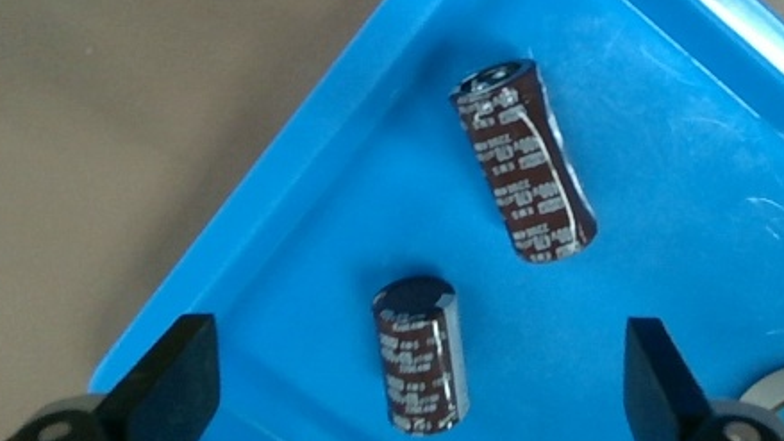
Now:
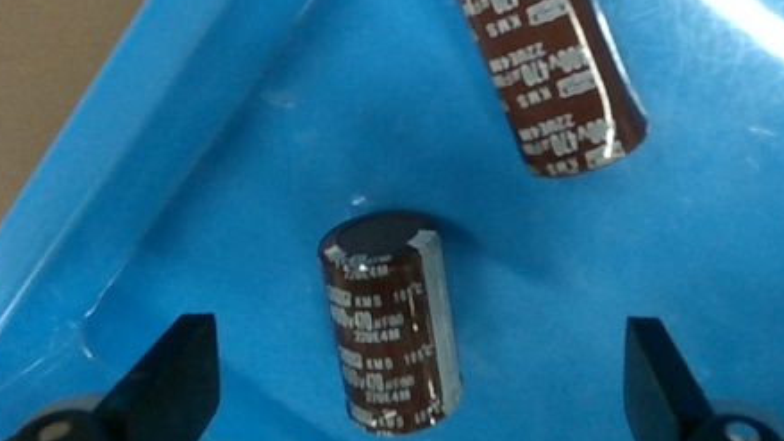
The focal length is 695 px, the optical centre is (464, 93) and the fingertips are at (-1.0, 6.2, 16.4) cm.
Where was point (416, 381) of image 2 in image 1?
[440, 397]
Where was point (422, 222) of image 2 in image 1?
[443, 287]
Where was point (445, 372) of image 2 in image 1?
[459, 391]
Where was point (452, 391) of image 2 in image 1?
[464, 404]
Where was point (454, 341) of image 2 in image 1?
[465, 369]
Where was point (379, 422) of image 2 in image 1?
[413, 426]
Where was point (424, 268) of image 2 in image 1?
[446, 321]
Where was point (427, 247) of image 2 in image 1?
[448, 306]
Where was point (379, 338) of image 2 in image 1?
[416, 369]
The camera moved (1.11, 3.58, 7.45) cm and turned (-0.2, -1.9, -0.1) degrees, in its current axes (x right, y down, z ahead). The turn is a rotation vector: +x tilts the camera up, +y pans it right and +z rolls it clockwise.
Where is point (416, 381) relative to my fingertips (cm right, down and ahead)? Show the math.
Match in image 1: (440, 397)
Lens distortion: small
Without the rotation = (440, 397) rotated by (0.2, 1.9, 0.1) degrees = (463, 394)
Disparity in x = 463 - 416 = 47 px
Pixels from centre = 463 - 464 = -1 px
Depth = (focal length * move right - pixels from centre * move ahead) / disparity = (695 * 1.11 - (-1) * 7.45) / 47 = (771.45 - (-7.45)) / 47 = 778.9 / 47 = 16.6 cm
Right of the camera = (x - centre x) * depth / focal length = (416 - 464) * 16.6 / 695 = -1.1 cm
Down from the camera = (y - centre y) * depth / focal length = (381 - 93) * 16.6 / 695 = 6.9 cm
Offset = (right, down, depth) - fingertips = (-1.1, 6.9, 16.6) - (-1.0, 6.2, 16.4) = (-0.1, 0.7, 0.2) cm
Would the fingertips close on that exact spot? yes
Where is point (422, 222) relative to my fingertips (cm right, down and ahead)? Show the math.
Match in image 1: (443, 287)
Lens distortion: small
Without the rotation = (443, 287) rotated by (0.2, 1.9, 0.1) degrees = (466, 284)
Disparity in y = 284 - 222 = 62 px
Pixels from centre = 284 - 93 = 191 px
Depth = (focal length * move down - pixels from centre * move ahead) / disparity = (695 * 3.58 - 191 * 7.45) / 62 = (2488.1 - 1422.95) / 62 = 1065.15 / 62 = 17.2 cm
Right of the camera = (x - centre x) * depth / focal length = (422 - 464) * 17.2 / 695 = -1.0 cm
Down from the camera = (y - centre y) * depth / focal length = (222 - 93) * 17.2 / 695 = 3.2 cm
Offset = (right, down, depth) - fingertips = (-1.0, 3.2, 17.2) - (-1.0, 6.2, 16.4) = (0.0, -3.0, 0.8) cm
Would the fingertips close on that exact spot? no
